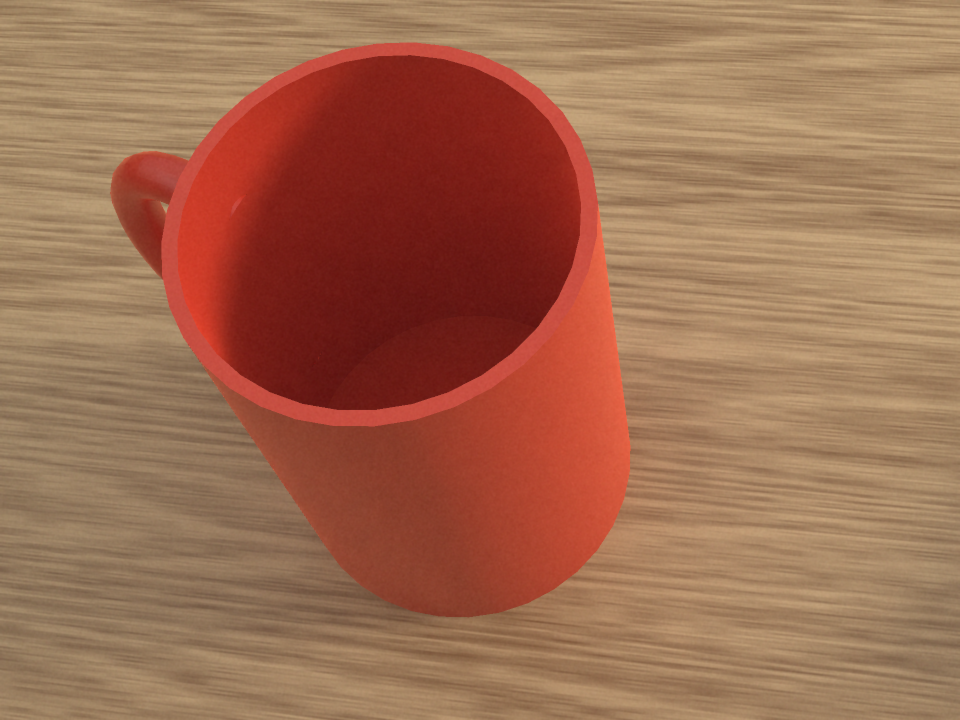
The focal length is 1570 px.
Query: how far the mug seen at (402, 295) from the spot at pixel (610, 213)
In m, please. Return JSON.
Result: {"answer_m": 0.063}
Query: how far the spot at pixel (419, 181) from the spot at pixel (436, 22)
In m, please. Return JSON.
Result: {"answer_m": 0.117}
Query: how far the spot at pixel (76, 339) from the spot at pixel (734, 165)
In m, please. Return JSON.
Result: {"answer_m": 0.178}
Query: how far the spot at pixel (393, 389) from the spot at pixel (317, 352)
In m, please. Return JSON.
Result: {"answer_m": 0.026}
